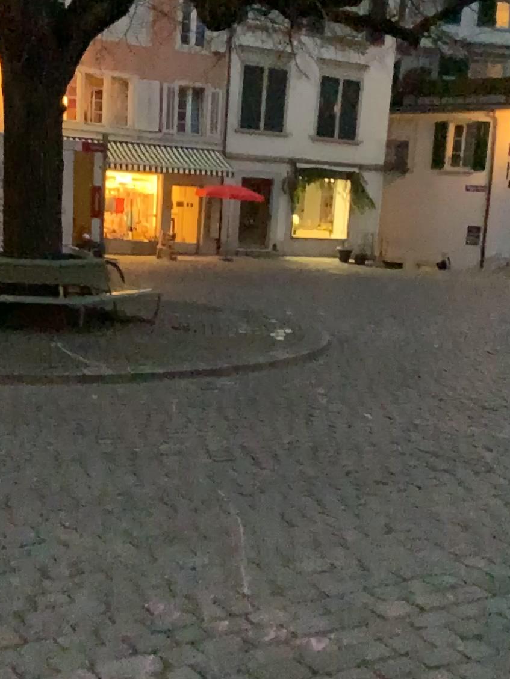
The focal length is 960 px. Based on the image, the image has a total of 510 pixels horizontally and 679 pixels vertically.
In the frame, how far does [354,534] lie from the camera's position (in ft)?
14.1

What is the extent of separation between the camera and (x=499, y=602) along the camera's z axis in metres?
3.59

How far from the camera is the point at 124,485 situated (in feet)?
15.9

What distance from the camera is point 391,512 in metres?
4.64

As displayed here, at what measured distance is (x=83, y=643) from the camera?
3.06 m

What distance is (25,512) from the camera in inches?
171

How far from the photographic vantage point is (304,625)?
3282mm

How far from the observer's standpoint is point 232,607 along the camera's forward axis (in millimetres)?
3413
